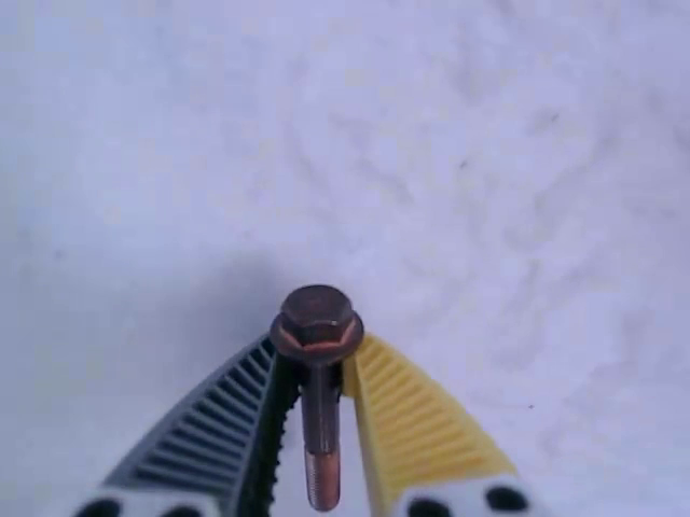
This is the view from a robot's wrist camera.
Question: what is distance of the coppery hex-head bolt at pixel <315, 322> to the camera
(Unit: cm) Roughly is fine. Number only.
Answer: 11

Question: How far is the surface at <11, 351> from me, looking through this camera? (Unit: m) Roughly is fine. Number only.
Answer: 0.15

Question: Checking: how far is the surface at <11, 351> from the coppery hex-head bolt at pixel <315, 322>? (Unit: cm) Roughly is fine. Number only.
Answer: 10

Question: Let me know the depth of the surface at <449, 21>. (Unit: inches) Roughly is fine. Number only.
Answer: 4

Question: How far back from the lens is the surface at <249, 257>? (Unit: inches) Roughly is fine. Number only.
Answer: 5

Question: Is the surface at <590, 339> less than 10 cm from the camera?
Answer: No

